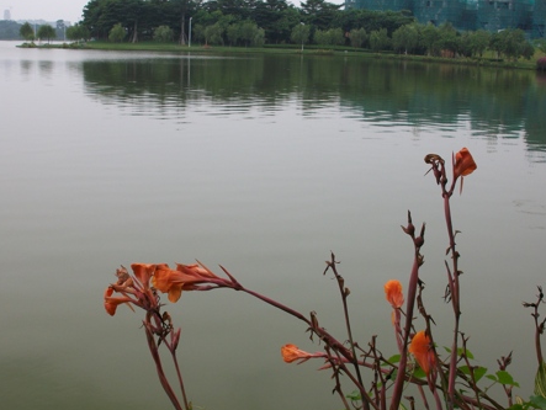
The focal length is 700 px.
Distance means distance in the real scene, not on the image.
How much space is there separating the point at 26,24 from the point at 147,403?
194 feet

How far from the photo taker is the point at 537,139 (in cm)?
830

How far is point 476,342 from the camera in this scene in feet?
8.63

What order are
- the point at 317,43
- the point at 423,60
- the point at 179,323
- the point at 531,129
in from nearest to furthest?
the point at 179,323, the point at 531,129, the point at 423,60, the point at 317,43

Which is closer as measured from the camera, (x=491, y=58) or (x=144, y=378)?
(x=144, y=378)

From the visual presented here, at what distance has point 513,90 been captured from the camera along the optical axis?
16.9m

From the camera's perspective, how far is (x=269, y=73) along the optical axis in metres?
20.9

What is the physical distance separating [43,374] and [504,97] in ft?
44.5

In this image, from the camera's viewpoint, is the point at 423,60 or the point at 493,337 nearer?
the point at 493,337

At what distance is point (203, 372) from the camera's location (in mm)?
2344

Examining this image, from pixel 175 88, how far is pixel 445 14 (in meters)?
55.9

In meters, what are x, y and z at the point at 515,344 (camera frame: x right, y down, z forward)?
(0.90, 0.52, 2.61)

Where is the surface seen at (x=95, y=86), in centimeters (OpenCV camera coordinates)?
(-345, -230, 1345)

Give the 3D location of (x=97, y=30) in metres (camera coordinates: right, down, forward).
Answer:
(-14.90, -14.90, 58.88)

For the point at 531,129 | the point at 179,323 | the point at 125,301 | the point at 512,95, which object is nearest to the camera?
the point at 125,301

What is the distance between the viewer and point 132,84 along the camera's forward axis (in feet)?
47.2

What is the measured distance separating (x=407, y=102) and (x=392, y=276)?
9.42 metres

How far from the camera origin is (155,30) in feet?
184

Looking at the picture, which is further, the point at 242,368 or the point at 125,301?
the point at 242,368

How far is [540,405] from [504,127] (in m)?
9.02

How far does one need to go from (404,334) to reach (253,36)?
51.7 metres

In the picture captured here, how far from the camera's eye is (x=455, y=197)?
16.1 feet

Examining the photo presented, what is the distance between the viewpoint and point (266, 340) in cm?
258
